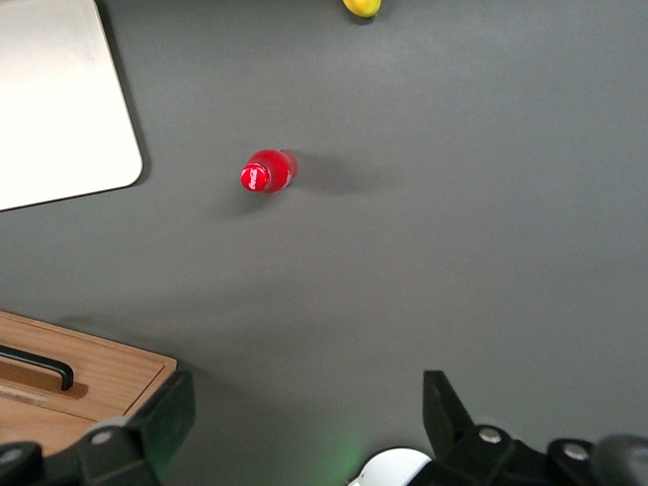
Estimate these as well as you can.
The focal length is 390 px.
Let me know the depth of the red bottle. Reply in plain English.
16.2 inches from the camera.
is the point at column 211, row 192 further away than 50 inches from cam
No
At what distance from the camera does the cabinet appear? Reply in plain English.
The cabinet sits about 22.4 inches away.
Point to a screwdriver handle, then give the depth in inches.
I can't see the screwdriver handle here.
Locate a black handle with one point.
column 41, row 361
